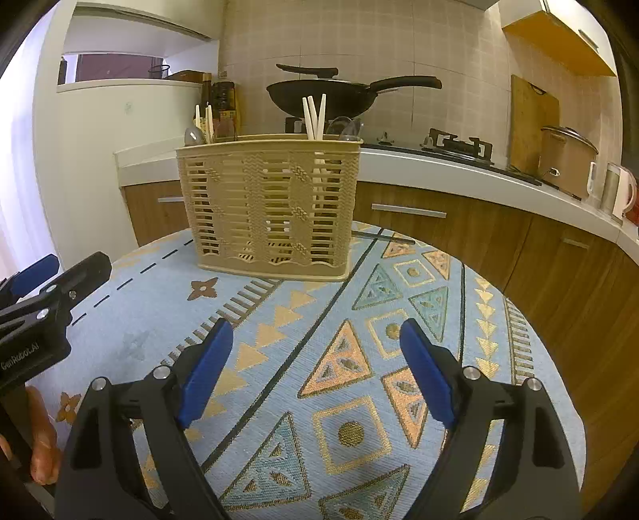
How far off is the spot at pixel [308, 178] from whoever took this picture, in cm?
roughly 20.7 cm
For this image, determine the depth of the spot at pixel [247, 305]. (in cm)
roughly 23.0 cm
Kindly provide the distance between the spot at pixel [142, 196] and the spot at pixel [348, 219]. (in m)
roughly 0.550 m
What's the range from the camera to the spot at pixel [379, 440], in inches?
roughly 4.9 in
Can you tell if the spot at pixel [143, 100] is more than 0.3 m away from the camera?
yes
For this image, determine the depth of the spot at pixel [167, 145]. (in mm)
roughly 608 mm
